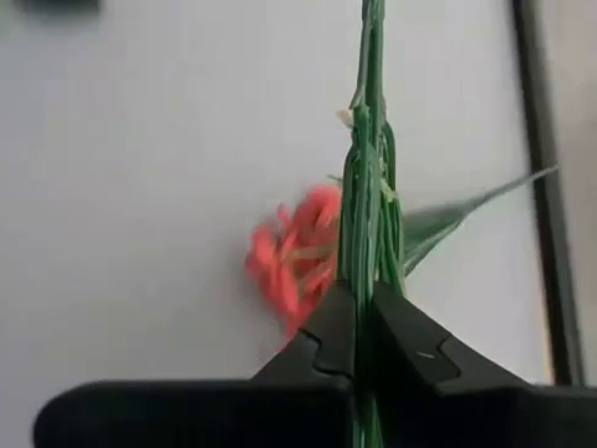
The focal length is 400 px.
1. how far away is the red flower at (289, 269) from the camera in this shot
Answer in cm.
23.9 cm
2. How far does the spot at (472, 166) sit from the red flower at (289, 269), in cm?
20.6 cm
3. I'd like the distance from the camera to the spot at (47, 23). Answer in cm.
24.5 cm
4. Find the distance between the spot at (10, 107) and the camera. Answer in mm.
232 mm
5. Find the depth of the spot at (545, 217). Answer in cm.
35.8 cm
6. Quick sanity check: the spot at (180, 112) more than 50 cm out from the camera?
no
